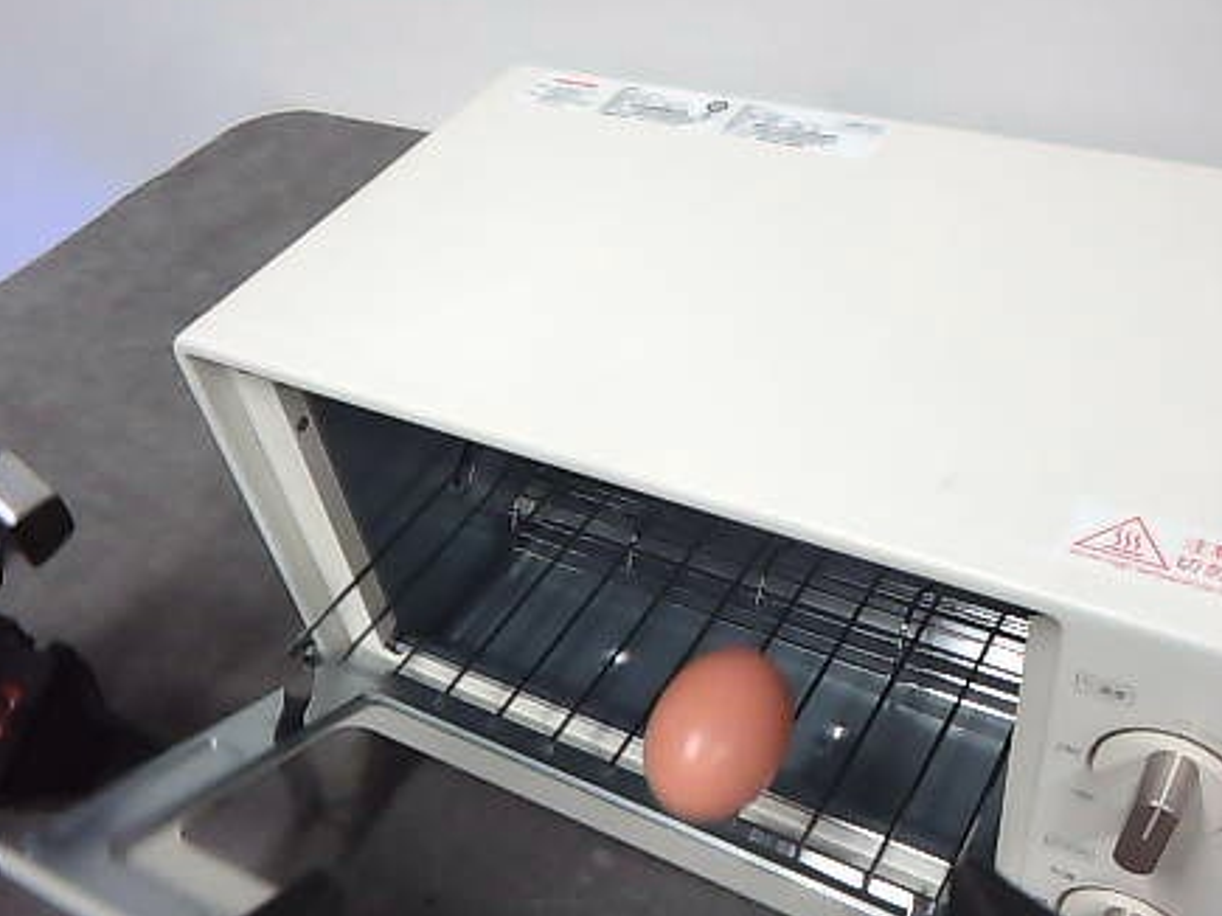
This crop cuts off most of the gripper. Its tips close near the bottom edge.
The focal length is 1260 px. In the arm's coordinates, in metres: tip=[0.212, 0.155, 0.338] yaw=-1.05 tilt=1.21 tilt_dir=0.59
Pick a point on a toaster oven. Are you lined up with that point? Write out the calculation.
Toaster oven: at (903, 299)
Spot straight below the gripper: below the picture
Error right in the picture ≈ 0.062 m
Error up in the picture ≈ 0.278 m
Picture right, in the arm's axes = (cos(yaw), sin(yaw)) = (cos(-1.05), sin(-1.05)) = (0.498, -0.867)
Picture up, in the arm's axes = (-sin(yaw), cos(yaw)) = (0.867, 0.498)
Move = error right × picture right + error up × picture up = 0.062 × (0.498, -0.867) + 0.278 × (0.867, 0.498) = (0.272, 0.085) m
New position = tip + move = (0.212, 0.155) + (0.272, 0.085) = (0.484, 0.240) m
Distance to move = √(0.272² + 0.085²) = 0.285 m
Lined up (within 0.02 m)? 0.285 ≥ 0.02, so no
